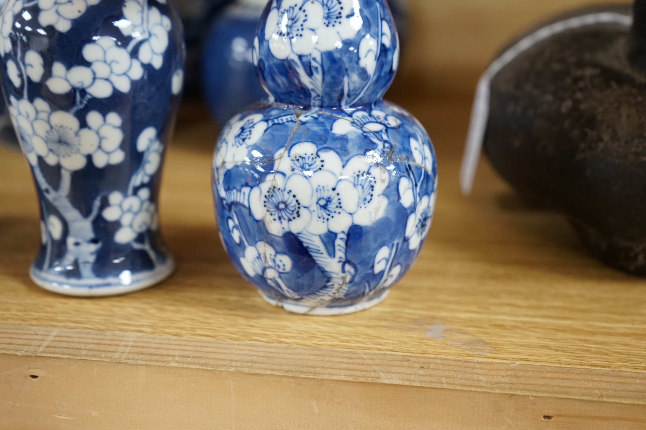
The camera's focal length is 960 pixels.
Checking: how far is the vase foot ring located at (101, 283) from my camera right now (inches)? roughly 17.6 in
